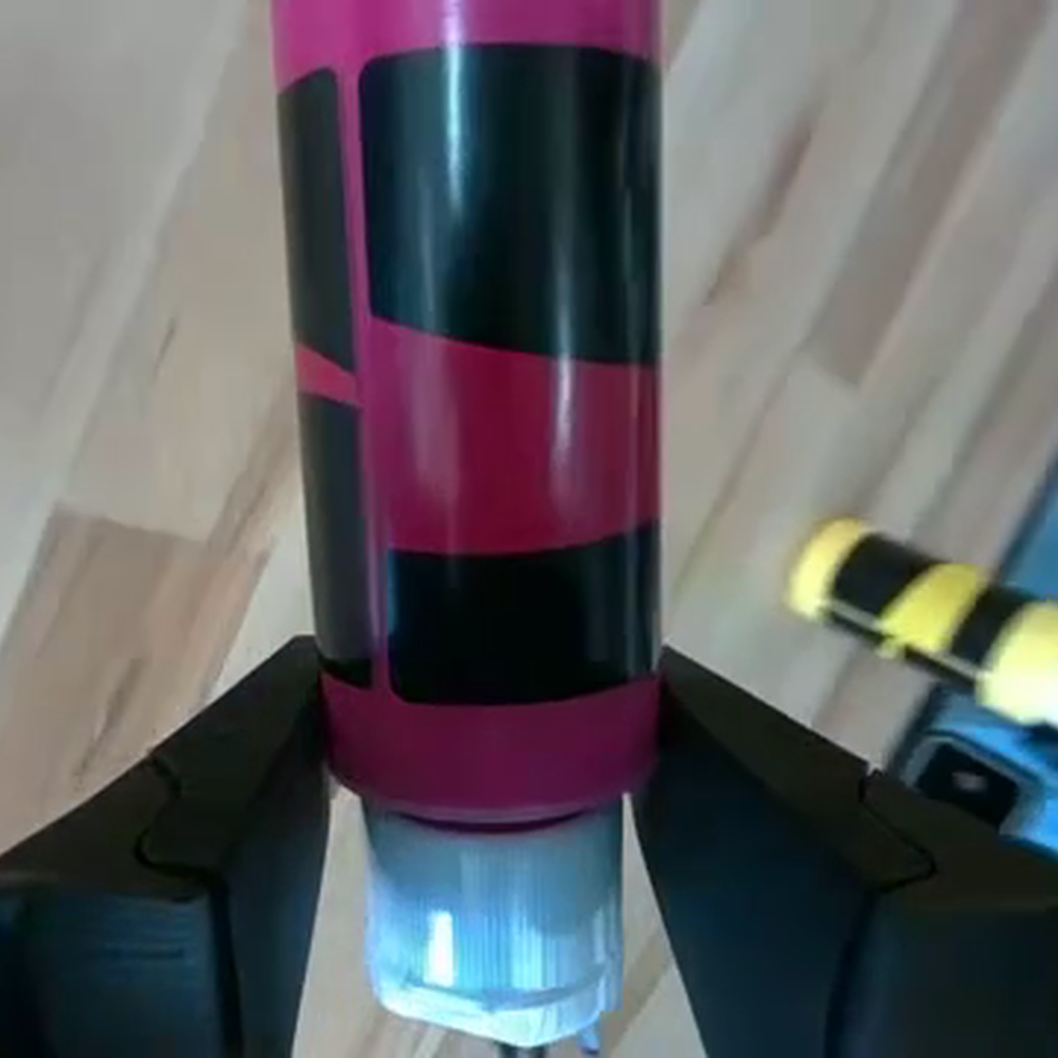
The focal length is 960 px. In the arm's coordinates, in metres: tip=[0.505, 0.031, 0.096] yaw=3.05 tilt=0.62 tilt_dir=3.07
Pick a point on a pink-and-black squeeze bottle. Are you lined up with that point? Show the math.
Pink-and-black squeeze bottle: pixel (462, 104)
Where the gripper would land if lowered straight down: (193, 526)
Error right in the picture ≈ -0.014 m, ignoring height (the point only appears right of the landing spot because of the viewpoint)
Error up in the picture ≈ 0.062 m
Picture right, in the arm's axes = (cos(yaw), sin(yaw)) = (cos(3.05), sin(3.05)) = (-0.996, 0.091)
Picture up, in the arm's axes = (-sin(yaw), cos(yaw)) = (-0.091, -0.996)
Move = error right × picture right + error up × picture up = -0.014 × (-0.996, 0.091) + 0.062 × (-0.091, -0.996) = (0.008, -0.063) m
Goal = tip + move = (0.505, 0.031) + (0.008, -0.063) = (0.513, -0.032) m
Length of the move = √(0.008² + (-0.063)²) = 0.064 m
Lined up (within 0.02 m)? 0.064 ≥ 0.02, so no
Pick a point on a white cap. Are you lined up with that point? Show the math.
White cap: pixel (495, 900)
Where the gripper would land if lowered straight down: (193, 526)
Error right in the picture ≈ -0.017 m, ignoring height (the point only appears right of the landing spot because of the viewpoint)
Error up in the picture ≈ -0.006 m
Picture right, in the arm's axes = (cos(yaw), sin(yaw)) = (cos(3.05), sin(3.05)) = (-0.996, 0.091)
Picture up, in the arm's axes = (-sin(yaw), cos(yaw)) = (-0.091, -0.996)
Move = error right × picture right + error up × picture up = -0.017 × (-0.996, 0.091) + (-0.006) × (-0.091, -0.996) = (0.017, 0.004) m
Goal = tip + move = (0.505, 0.031) + (0.017, 0.004) = (0.522, 0.035) m
Length of the move = √(0.017² + 0.004²) = 0.017 m
Lined up (within 0.02 m)? 0.017 < 0.02, so yes
